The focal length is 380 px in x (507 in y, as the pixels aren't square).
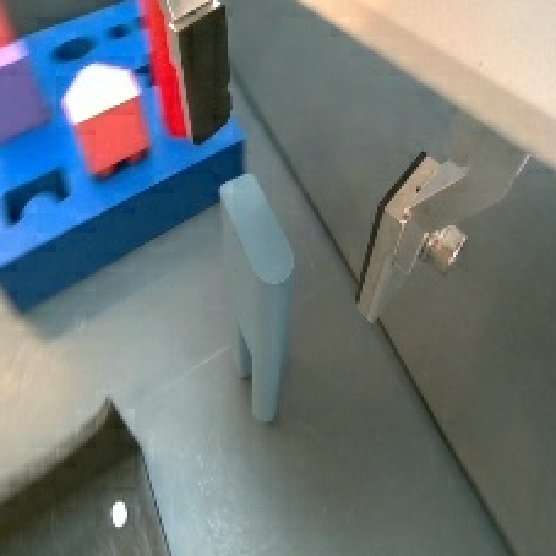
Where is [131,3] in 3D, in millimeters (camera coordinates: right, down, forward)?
(-175, -246, 444)

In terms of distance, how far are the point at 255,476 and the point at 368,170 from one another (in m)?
0.216

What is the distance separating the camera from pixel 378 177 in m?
0.339

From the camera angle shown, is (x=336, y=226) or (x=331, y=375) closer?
(x=331, y=375)

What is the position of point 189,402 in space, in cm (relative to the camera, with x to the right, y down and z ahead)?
(-6.9, 7.4, 29.9)

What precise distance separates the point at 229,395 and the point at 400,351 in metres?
0.142

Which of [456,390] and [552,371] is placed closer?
[552,371]

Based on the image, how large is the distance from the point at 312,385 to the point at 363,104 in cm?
19.7

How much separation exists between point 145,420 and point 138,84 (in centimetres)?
25.2

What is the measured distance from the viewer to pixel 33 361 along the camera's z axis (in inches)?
12.03

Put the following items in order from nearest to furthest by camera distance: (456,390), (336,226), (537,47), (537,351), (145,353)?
1. (537,47)
2. (537,351)
3. (456,390)
4. (145,353)
5. (336,226)

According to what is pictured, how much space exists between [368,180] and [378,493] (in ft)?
0.639

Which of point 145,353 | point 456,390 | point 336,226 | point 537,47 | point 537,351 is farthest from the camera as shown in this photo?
point 336,226

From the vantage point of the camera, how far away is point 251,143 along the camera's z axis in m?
0.424

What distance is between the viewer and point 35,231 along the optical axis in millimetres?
299

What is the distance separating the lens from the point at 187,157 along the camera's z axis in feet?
1.119

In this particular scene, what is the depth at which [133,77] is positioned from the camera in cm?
38.8

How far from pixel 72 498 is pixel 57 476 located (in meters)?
0.037

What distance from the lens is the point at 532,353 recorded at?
0.260m

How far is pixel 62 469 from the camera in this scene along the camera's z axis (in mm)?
227

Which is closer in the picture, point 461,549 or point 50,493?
point 50,493

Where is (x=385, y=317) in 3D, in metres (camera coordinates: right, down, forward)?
(0.091, 0.025, 0.327)

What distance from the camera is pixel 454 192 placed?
0.096 m
